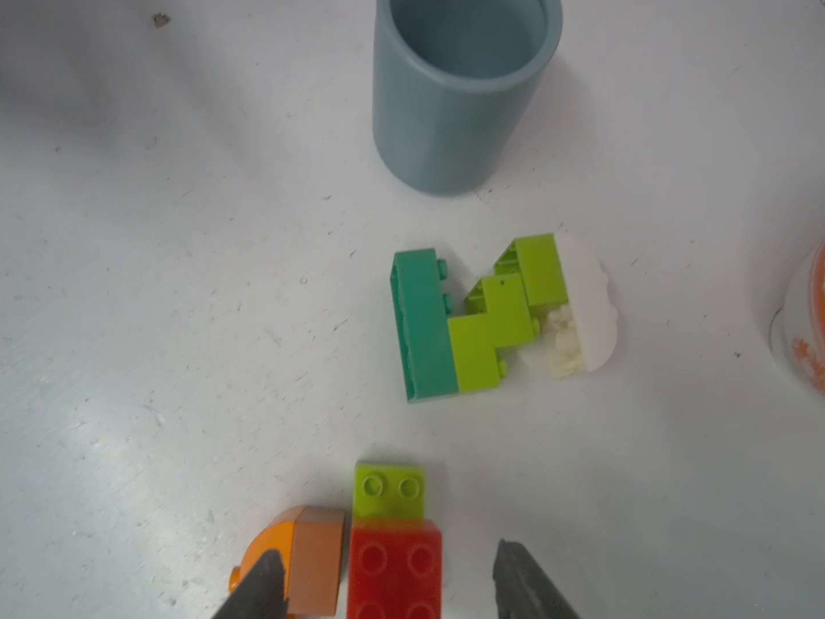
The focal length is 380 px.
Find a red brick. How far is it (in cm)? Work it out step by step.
Location: (394, 580)
Edges: (349, 578), (442, 582)
Apparent span = √((442 - 349)² + (582 - 578)²) = 93 px
Actual span ≈ 3.1 cm
Depth = focal length × actual span / apparent span = 380 × 3.1 / 93 = 12.7 cm
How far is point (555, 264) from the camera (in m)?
0.178
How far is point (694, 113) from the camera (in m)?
0.238
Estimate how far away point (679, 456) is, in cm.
19.5
